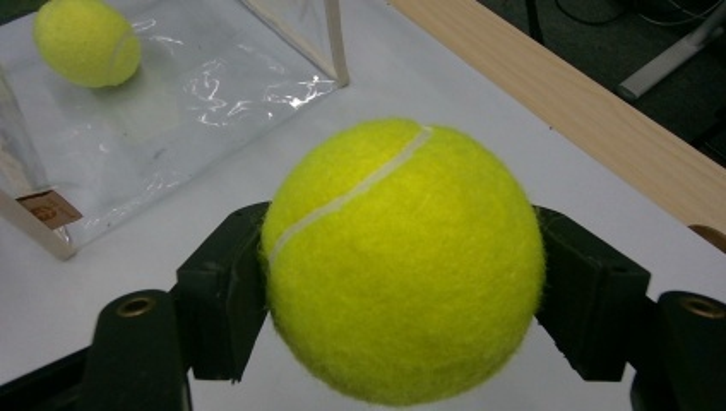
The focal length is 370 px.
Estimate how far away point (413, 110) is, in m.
0.308
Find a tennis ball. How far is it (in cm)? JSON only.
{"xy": [404, 254], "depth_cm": 6.6}
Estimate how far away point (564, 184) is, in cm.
27.7
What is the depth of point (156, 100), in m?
0.311
